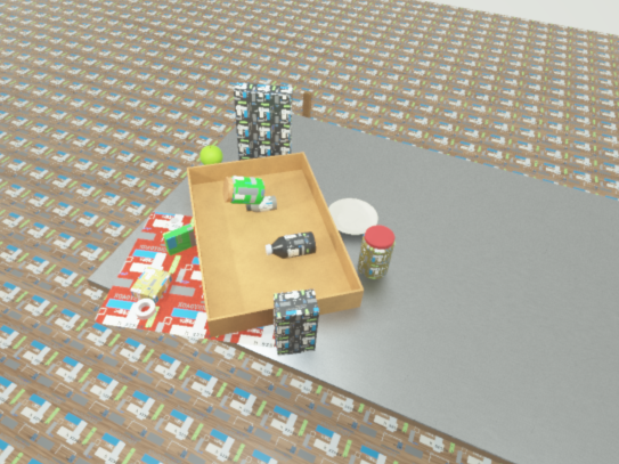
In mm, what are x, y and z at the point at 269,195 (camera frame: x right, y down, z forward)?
(-134, -123, 1528)

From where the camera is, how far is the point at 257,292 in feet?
4.127

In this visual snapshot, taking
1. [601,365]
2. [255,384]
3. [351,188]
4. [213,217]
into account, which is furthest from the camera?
[255,384]

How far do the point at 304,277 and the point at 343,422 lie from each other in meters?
0.784

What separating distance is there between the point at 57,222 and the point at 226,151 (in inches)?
50.98

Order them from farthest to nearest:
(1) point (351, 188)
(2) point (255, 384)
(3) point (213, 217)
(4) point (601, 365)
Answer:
(2) point (255, 384), (1) point (351, 188), (3) point (213, 217), (4) point (601, 365)

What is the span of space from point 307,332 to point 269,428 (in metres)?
0.860

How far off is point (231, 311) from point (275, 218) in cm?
36.5

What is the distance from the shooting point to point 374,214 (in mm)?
1465

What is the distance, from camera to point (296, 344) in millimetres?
1110

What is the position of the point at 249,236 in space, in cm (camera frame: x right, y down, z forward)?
(-18.5, 1.3, 139.7)

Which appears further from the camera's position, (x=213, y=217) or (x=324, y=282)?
(x=213, y=217)

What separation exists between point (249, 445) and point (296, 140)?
1147 millimetres

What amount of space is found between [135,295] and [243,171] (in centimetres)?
56.3

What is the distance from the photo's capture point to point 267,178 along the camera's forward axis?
5.210 feet

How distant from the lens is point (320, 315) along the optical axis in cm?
122.2

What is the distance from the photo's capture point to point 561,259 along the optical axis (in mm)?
1400

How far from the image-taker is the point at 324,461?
1.689 meters

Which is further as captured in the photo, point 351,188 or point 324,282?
point 351,188

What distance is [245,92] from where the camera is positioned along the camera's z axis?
4.679ft

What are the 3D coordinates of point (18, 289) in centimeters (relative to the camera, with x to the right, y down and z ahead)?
(-136.1, 26.6, 212.3)

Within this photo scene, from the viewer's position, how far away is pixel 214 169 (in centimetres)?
152.5
